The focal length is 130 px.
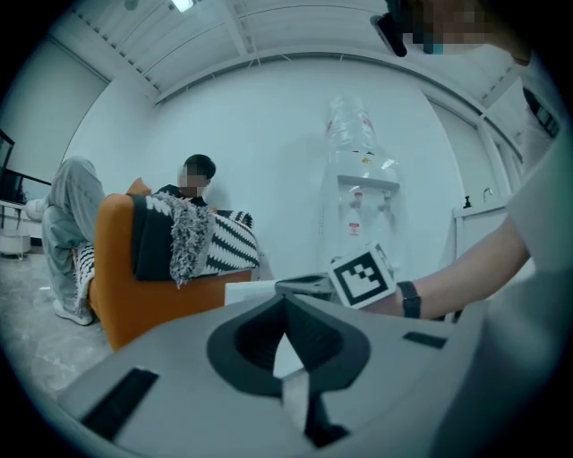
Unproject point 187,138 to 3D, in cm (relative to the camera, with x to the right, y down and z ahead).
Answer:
(-99.3, -91.7, 102.7)

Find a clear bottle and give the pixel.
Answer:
(351, 126)

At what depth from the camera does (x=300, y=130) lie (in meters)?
0.838

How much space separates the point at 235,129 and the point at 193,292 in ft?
3.901

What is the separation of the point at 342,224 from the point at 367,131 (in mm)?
470

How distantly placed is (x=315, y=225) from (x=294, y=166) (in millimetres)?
399

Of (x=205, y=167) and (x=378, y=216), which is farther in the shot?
(x=205, y=167)

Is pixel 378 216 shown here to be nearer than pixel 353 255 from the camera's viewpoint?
No

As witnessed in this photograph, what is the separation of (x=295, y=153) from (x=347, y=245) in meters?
0.695

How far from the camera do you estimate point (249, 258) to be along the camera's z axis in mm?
548

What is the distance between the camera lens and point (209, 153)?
0.935 m

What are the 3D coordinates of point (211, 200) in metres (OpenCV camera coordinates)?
(-0.520, -0.198, 0.865)

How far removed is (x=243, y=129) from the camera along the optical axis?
0.915m

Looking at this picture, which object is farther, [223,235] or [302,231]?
[302,231]

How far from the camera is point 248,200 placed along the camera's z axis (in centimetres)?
82.3

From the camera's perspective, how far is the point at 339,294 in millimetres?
156

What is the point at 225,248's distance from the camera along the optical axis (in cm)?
40.7

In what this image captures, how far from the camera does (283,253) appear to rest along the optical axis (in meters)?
0.757
